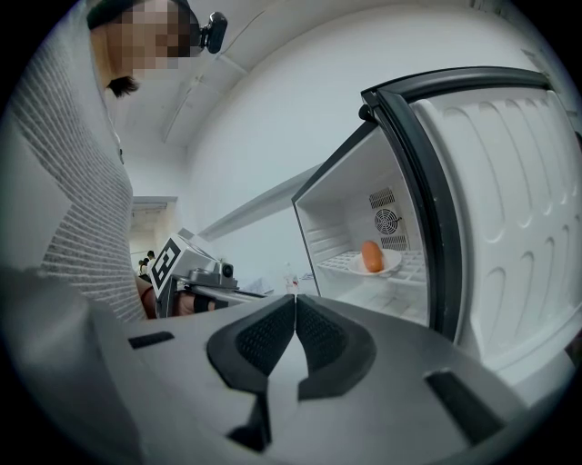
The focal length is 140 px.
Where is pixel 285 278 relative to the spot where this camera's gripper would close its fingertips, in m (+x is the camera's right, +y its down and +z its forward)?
(-0.026, 0.187, 0.546)

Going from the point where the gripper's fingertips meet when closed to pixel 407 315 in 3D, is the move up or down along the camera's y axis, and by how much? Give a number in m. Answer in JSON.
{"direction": "down", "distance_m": 0.172}

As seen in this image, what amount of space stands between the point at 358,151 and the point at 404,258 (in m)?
0.258

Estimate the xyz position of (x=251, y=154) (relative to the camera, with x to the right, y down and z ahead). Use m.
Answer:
(-0.368, -0.669, 1.112)

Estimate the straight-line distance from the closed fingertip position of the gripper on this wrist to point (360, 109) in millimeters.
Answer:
231

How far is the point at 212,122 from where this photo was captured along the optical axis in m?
1.456

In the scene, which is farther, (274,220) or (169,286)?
(274,220)

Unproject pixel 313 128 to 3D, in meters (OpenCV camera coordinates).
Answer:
(0.141, -0.693, 0.811)

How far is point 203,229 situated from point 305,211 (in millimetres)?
1760

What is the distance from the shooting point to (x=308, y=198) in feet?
1.437

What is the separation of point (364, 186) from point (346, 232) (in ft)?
0.640

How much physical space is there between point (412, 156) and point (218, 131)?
201.4cm

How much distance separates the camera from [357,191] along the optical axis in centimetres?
44.8

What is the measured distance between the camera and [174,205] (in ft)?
6.309

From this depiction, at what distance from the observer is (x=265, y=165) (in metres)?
1.045

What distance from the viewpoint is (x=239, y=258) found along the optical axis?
1504 millimetres

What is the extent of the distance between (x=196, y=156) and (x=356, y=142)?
2.398m

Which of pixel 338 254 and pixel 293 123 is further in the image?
pixel 293 123

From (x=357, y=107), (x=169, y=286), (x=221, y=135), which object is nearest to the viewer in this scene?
(x=169, y=286)

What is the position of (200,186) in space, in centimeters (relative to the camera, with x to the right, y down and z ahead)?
(-128.4, -60.1, 166.3)

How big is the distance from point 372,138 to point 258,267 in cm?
137.7

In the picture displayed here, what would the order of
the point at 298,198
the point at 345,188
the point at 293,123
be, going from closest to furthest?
the point at 345,188, the point at 298,198, the point at 293,123

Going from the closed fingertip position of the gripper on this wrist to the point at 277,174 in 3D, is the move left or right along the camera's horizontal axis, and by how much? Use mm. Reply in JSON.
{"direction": "left", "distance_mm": 105}

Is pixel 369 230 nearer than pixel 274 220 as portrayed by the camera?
Yes

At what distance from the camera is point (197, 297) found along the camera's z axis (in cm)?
11.0

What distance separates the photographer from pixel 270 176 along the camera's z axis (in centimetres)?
102.7

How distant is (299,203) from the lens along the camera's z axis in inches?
18.84
